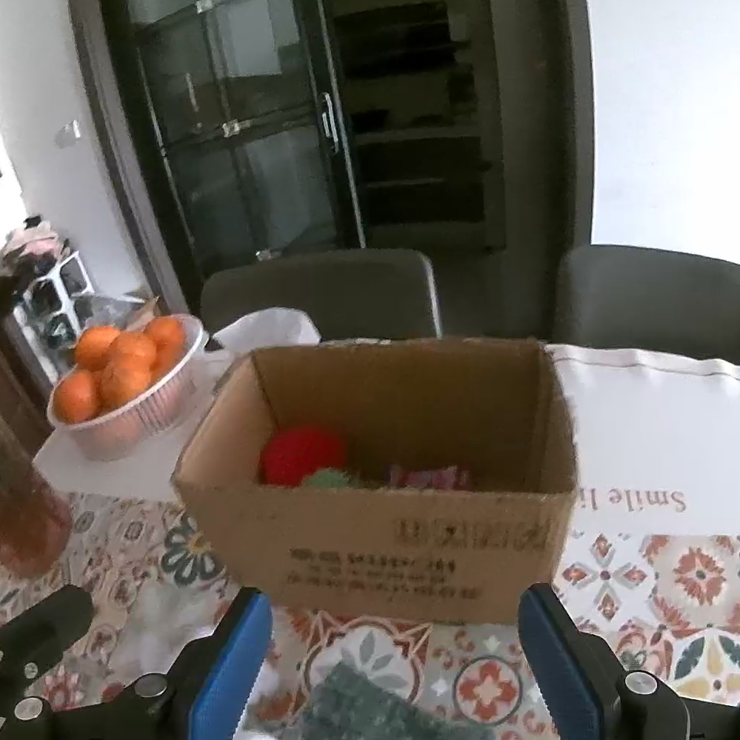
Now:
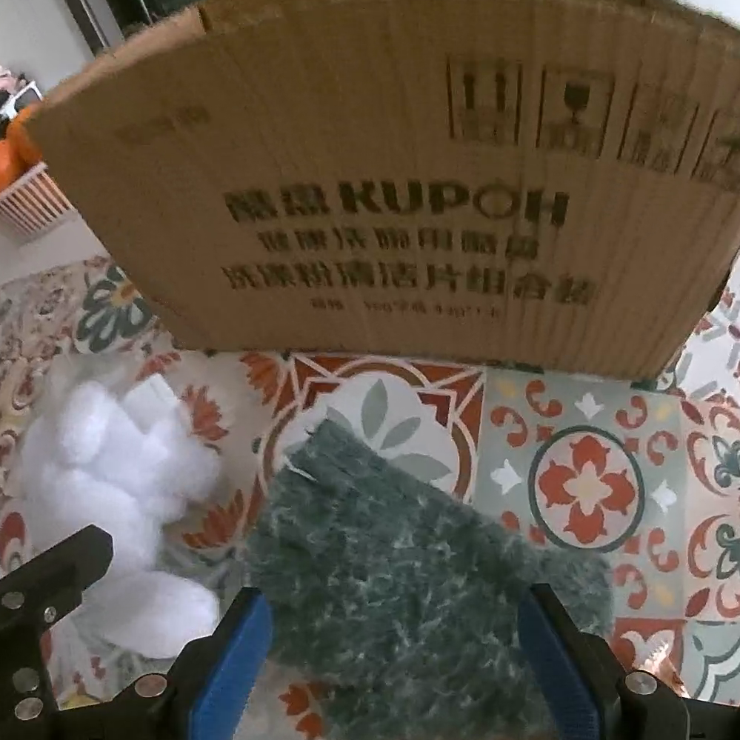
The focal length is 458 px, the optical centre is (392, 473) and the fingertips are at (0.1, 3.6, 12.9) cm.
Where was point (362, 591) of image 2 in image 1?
out of view
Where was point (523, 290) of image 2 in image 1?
[442, 593]
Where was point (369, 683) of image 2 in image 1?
out of view
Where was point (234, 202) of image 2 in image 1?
[293, 552]
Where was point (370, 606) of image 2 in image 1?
out of view
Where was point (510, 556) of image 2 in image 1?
[433, 729]
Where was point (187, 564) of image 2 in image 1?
[257, 729]
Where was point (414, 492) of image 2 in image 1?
[385, 697]
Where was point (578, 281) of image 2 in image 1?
[470, 590]
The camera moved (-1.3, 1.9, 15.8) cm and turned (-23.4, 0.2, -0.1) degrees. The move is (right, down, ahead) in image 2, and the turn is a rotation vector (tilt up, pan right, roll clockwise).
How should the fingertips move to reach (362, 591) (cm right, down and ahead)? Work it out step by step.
In image 1: out of view, so can't triangulate
Depth ≈ 13.9 cm
Right of the camera = (x − centre x) × depth ÷ focal length = (362 − 392) × 13.9 ÷ 458 = -0.9 cm
Down from the camera = (y − centre y) × depth ÷ focal length = (591 − 473) × 13.9 ÷ 458 = 3.6 cm
Offset = (right, down, depth) − fingertips = (-0.9, 3.6, 13.9) − (0.1, 3.6, 12.9) = (-1.0, 0.0, 1.0) cm
Between the fingers? maybe
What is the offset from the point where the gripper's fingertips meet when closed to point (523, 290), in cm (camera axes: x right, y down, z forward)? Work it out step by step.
In image 1: (442, 593)
Lens distortion: too large to triangulate
Depth ≈ 14.2 cm
Right of the camera ≈ 4.4 cm
Down from the camera ≈ -6.2 cm
Offset = (right, down, depth) − fingertips = (4.4, -6.2, 14.2) − (0.1, 3.6, 12.9) = (4.3, -9.8, 1.3) cm
Between the fingers? no
